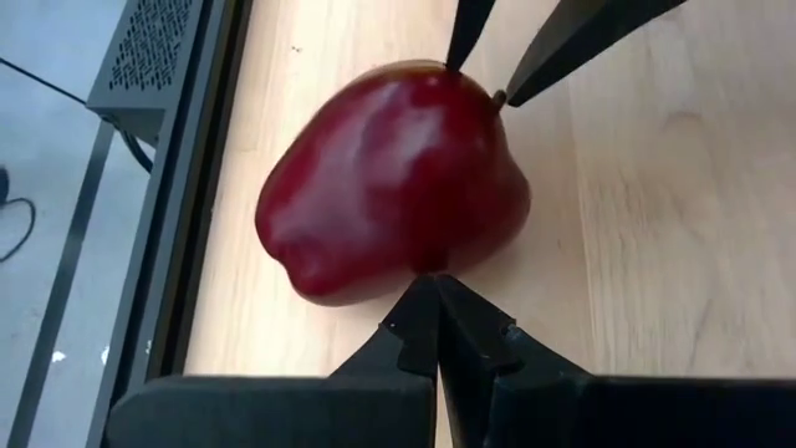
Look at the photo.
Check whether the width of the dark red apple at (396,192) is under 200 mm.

Yes

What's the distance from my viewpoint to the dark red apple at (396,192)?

0.106 m, roughly.

